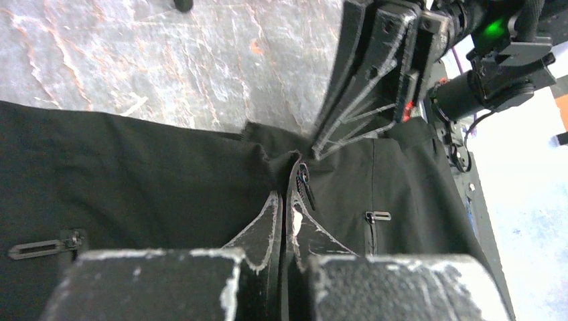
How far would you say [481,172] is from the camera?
18.48 inches

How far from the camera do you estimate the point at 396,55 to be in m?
0.210

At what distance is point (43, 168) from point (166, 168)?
7.4cm

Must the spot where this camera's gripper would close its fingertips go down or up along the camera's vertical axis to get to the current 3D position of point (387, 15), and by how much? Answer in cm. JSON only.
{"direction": "up", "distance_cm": 11.4}

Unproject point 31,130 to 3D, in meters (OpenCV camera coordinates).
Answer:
(-0.169, -0.021, 0.188)

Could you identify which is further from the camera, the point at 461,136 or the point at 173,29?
the point at 461,136

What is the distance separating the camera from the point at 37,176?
0.184 metres

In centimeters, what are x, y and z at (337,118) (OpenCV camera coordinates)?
(3.9, -3.4, 22.9)

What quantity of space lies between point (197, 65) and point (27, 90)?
0.129 meters

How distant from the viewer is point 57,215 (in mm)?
184

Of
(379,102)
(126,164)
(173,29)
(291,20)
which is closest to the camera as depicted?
(126,164)

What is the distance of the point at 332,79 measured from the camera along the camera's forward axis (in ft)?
0.757

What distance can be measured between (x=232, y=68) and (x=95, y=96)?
0.126 metres

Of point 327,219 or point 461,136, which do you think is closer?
point 327,219

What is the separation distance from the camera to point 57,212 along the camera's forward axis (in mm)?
184

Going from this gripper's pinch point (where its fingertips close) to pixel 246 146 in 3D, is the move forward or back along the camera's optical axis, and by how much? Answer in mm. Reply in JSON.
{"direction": "forward", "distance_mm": 89}

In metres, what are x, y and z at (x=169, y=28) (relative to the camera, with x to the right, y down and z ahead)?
(-0.113, -0.127, 0.274)

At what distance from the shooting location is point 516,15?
241 millimetres

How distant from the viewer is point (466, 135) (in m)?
0.461

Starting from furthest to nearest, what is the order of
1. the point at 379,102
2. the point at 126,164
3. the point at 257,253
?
1. the point at 379,102
2. the point at 126,164
3. the point at 257,253

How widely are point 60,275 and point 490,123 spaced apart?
649mm

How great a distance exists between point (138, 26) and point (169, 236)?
0.190 metres

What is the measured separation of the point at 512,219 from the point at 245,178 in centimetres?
48.0

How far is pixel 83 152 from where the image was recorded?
0.643 feet

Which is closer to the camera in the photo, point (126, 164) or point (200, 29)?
point (126, 164)

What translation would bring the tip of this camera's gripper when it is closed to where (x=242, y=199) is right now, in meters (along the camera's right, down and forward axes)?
(-0.034, 0.012, 0.079)

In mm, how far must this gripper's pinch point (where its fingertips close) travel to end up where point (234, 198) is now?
88
